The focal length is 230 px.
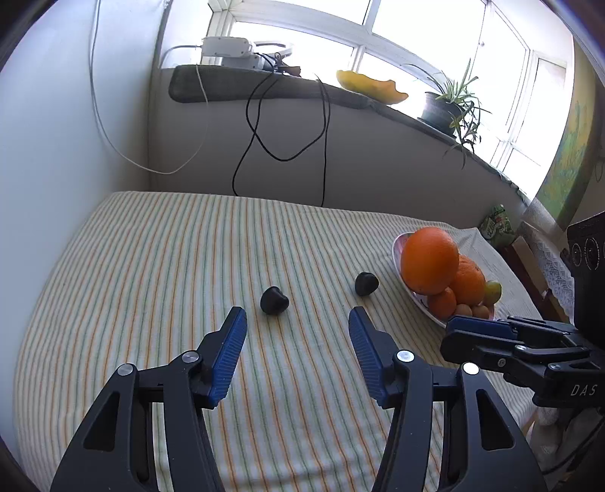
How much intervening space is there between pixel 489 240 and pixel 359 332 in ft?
3.321

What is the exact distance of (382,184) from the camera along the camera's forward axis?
0.581 m

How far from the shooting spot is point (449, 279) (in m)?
0.196

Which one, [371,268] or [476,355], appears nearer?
[476,355]

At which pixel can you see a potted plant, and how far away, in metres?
[446, 106], 0.451 metres

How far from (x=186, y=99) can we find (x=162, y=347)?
0.442m

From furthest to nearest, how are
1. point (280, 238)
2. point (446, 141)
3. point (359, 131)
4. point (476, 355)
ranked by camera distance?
point (446, 141) → point (359, 131) → point (280, 238) → point (476, 355)

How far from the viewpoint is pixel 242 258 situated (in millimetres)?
241

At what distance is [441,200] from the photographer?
0.656 m

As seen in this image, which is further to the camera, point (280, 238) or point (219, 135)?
point (219, 135)

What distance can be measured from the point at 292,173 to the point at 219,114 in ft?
0.708

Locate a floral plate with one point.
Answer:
(401, 242)

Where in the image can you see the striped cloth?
(170,265)

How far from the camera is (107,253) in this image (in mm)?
191

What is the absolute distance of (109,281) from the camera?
0.559ft

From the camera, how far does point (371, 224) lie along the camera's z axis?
363mm

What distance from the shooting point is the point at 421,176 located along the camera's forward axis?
22.89 inches

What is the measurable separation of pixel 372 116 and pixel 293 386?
535 millimetres

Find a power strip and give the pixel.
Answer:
[226,47]

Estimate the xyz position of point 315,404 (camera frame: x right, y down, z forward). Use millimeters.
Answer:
(13, 111, 143)

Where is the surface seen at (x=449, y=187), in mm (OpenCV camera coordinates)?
(492, -210, 622)
